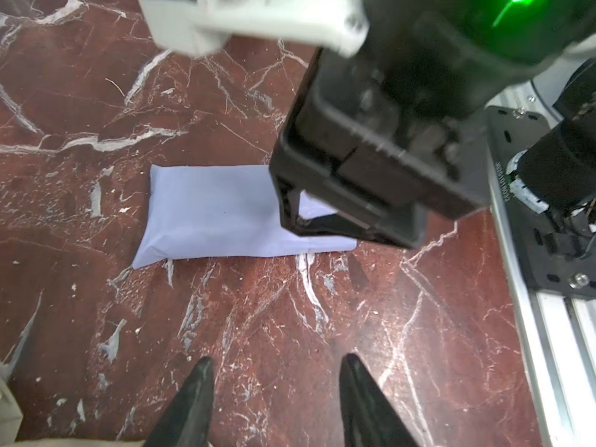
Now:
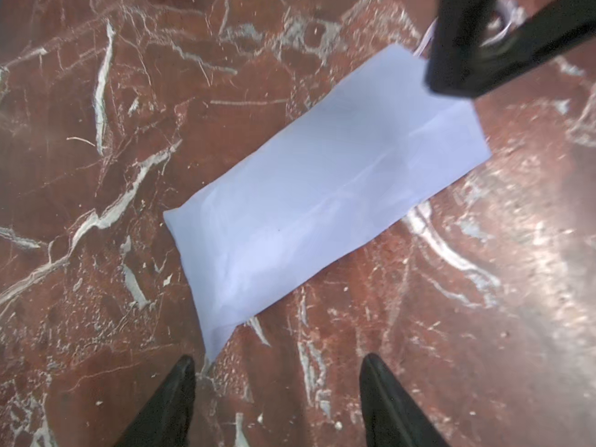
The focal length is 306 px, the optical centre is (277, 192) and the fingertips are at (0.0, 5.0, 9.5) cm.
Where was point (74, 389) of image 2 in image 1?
out of view
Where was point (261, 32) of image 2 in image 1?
[274, 106]
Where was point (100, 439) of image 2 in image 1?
[0, 288]
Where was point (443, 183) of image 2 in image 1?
[327, 249]
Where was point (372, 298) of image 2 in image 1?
[253, 292]
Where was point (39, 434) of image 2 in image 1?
out of view
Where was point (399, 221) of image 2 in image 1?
[293, 256]
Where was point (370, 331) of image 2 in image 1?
[241, 311]
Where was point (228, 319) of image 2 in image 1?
[150, 254]
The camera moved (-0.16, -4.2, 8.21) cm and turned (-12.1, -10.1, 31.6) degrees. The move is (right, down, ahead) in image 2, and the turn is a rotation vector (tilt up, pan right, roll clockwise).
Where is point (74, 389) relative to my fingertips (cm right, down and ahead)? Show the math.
Match in image 1: out of view, so can't triangulate
Estimated depth: about 20.4 cm
Right of the camera: about -13.6 cm
Down from the camera: about 12.3 cm
From the fingertips = (right, down, depth) - fingertips = (-13.6, 12.3, 20.4) - (0.0, 5.0, 9.5) = (-13.6, 7.3, 10.9) cm
Is that point where the fingertips would close? no
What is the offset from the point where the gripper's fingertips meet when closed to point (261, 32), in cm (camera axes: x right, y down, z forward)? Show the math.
Match in image 1: (274, 106)
Lens distortion: small
With the camera's turn undone = (274, 106) rotated by (12.1, 10.1, -31.6) degrees = (261, 35)
Parallax in y = 35 - 32 = 3 px, too small to triangulate
Estimated depth: about 23.0 cm
Right of the camera: about -1.2 cm
Down from the camera: about -11.3 cm
From the fingertips = (right, down, depth) - fingertips = (-1.2, -11.3, 23.0) - (0.0, 5.0, 9.5) = (-1.2, -16.3, 13.5) cm
Is that point where the fingertips would close? no
